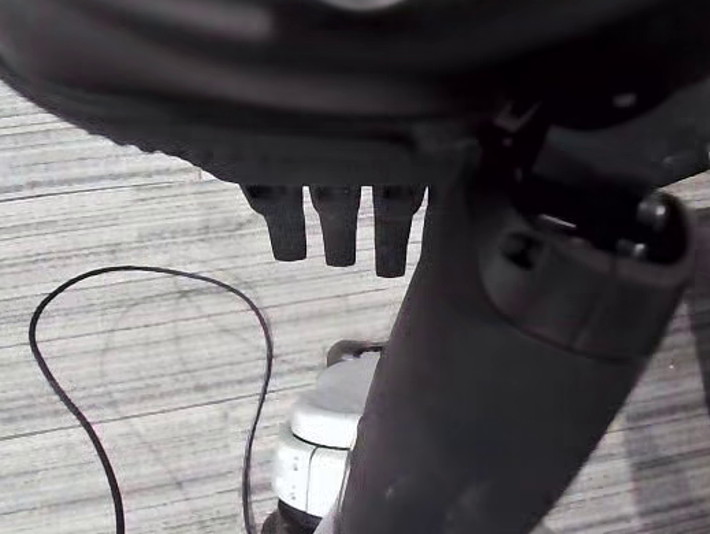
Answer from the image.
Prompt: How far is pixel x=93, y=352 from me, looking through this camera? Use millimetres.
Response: 621

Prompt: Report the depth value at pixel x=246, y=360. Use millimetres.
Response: 628

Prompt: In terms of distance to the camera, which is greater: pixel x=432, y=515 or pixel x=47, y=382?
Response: pixel x=47, y=382

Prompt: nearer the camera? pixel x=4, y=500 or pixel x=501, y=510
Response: pixel x=501, y=510

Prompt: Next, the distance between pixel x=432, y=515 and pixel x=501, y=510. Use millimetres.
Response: 20

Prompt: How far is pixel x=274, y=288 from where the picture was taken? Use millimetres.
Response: 643

